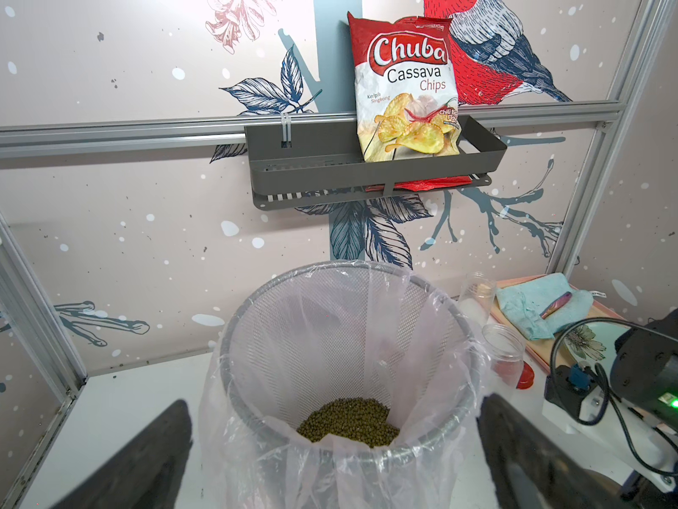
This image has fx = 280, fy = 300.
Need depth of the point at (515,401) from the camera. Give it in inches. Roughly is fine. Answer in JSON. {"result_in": 20}
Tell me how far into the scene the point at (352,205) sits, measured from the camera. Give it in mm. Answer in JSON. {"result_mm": 611}
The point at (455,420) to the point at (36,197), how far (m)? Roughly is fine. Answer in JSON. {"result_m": 0.64}
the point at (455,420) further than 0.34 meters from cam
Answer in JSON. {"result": false}
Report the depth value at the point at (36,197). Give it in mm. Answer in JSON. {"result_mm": 436}
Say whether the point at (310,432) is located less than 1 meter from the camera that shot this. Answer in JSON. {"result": true}
